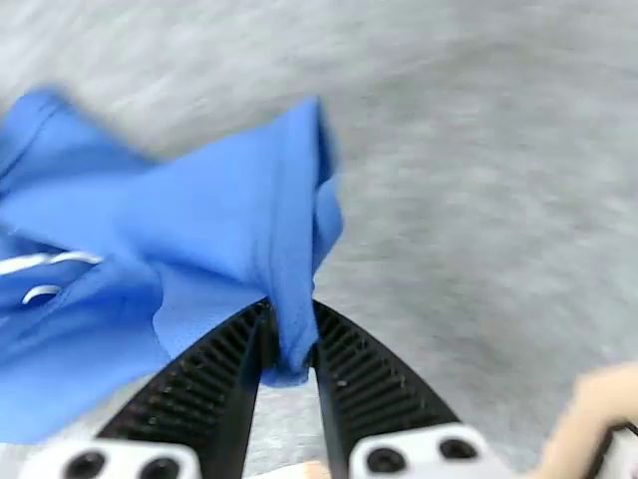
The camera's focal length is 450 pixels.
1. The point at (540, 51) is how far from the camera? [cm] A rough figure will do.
Roughly 25 cm.
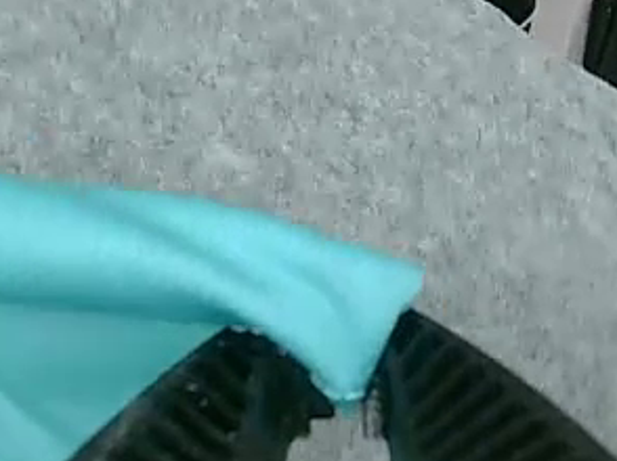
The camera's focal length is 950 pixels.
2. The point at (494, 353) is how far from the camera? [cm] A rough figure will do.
Roughly 31 cm.
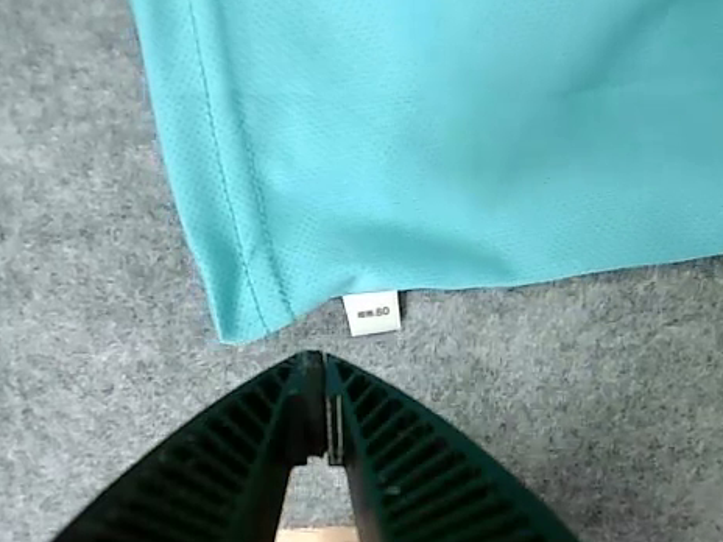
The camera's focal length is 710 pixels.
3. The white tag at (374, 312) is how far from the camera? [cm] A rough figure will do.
Roughly 19 cm.
